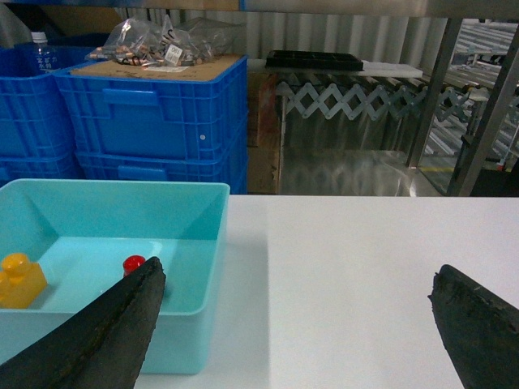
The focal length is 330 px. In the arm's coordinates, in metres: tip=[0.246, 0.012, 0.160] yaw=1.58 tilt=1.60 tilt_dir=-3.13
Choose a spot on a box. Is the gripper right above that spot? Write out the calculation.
Box: at (186, 324)
Spot straight below the gripper: below the image
Error right in the image ~ -0.075 m
Error up in the image ~ 0.116 m
Image right, in the arm's axes = (cos(yaw), sin(yaw)) = (cos(1.58), sin(1.58)) = (-0.009, 1.000)
Image up, in the arm's axes = (-sin(yaw), cos(yaw)) = (-1.000, -0.009)
Move = error right * image right + error up * image up = -0.075 * (-0.009, 1.000) + 0.116 * (-1.000, -0.009) = (-0.115, -0.076) m
New position = tip + move = (0.246, 0.012) + (-0.115, -0.076) = (0.131, -0.064) m
Length of the move = sqrt((-0.115)**2 + (-0.076)**2) = 0.138 m
Lined up (within 0.02 m)? 0.138 >= 0.02, so no
